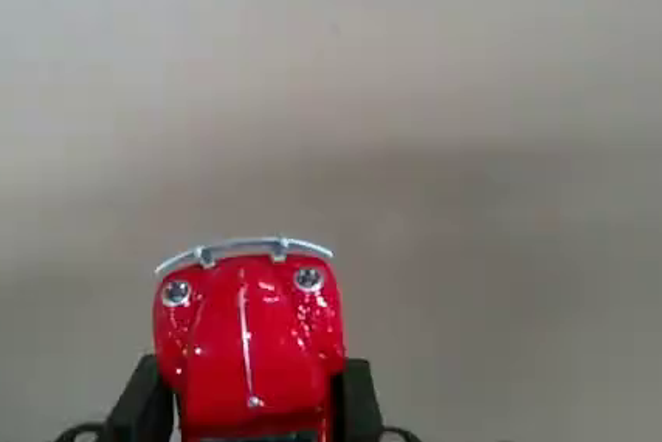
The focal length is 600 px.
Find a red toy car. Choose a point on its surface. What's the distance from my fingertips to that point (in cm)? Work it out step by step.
Where the fingertips would meet: at (257, 386), depth ≈ 15.6 cm
Red toy car: at (247, 310), depth ≈ 13.4 cm
Ahead = object depth - fingertip depth = 13.4 - 15.6 = -2.2 cm
Right of the fingertips ≈ -0.1 cm
Down from the fingertips ≈ -2.4 cm
Total distance = sqrt(ahead^2 + right^2 + down^2) = sqrt((-2.2)^2 + (-0.1)^2 + (-2.4)^2) = 3.3 cm
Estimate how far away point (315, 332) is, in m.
0.14
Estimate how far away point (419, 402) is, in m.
0.33
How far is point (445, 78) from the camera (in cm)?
28.3
